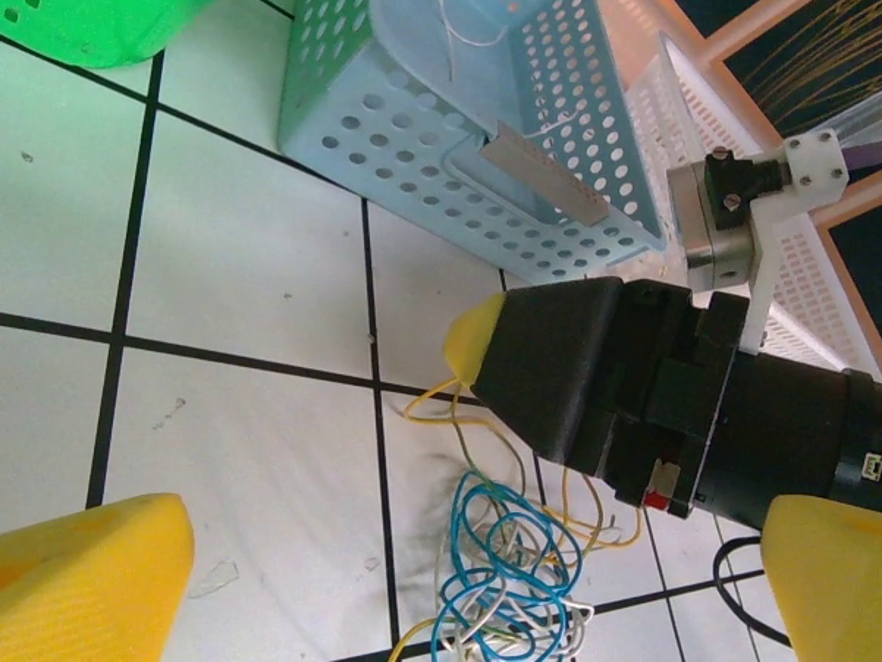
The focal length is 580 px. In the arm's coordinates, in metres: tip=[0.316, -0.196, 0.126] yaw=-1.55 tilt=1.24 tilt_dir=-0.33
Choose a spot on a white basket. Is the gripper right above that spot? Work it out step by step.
White basket: at (680, 115)
Spot straight below the gripper: (173, 609)
Offset right in the image: about 0.215 m
Offset up in the image: about 0.333 m
Image right, in the arm's axes = (cos(yaw), sin(yaw)) = (cos(-1.55), sin(-1.55)) = (0.021, -1.000)
Image up, in the arm's axes = (-sin(yaw), cos(yaw)) = (1.000, 0.021)
Move = offset right * image right + offset up * image up = 0.215 * (0.021, -1.000) + 0.333 * (1.000, 0.021) = (0.338, -0.208) m
New position = tip + move = (0.316, -0.196) + (0.338, -0.208) = (0.654, -0.404) m
Length of the move = sqrt(0.338^2 + (-0.208)^2) = 0.397 m
Lined up (within 0.02 m)? 0.397 >= 0.02, so no
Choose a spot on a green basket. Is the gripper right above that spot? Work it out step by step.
Green basket: at (93, 12)
Spot straight below the gripper: (173, 609)
Offset right in the image: about -0.088 m
Offset up in the image: about 0.149 m
Image right, in the arm's axes = (cos(yaw), sin(yaw)) = (cos(-1.55), sin(-1.55)) = (0.021, -1.000)
Image up, in the arm's axes = (-sin(yaw), cos(yaw)) = (1.000, 0.021)
Move = offset right * image right + offset up * image up = -0.088 * (0.021, -1.000) + 0.149 * (1.000, 0.021) = (0.147, 0.091) m
New position = tip + move = (0.316, -0.196) + (0.147, 0.091) = (0.463, -0.105) m
Length of the move = sqrt(0.147^2 + 0.091^2) = 0.173 m
Lined up (within 0.02 m)? 0.173 >= 0.02, so no
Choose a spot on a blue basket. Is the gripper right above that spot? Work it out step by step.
Blue basket: at (396, 96)
Spot straight below the gripper: (173, 609)
Offset right in the image: about 0.005 m
Offset up in the image: about 0.173 m
Image right, in the arm's axes = (cos(yaw), sin(yaw)) = (cos(-1.55), sin(-1.55)) = (0.021, -1.000)
Image up, in the arm's axes = (-sin(yaw), cos(yaw)) = (1.000, 0.021)
Move = offset right * image right + offset up * image up = 0.005 * (0.021, -1.000) + 0.173 * (1.000, 0.021) = (0.173, -0.001) m
New position = tip + move = (0.316, -0.196) + (0.173, -0.001) = (0.489, -0.197) m
Length of the move = sqrt(0.173^2 + (-0.001)^2) = 0.173 m
Lined up (within 0.02 m)? 0.173 >= 0.02, so no
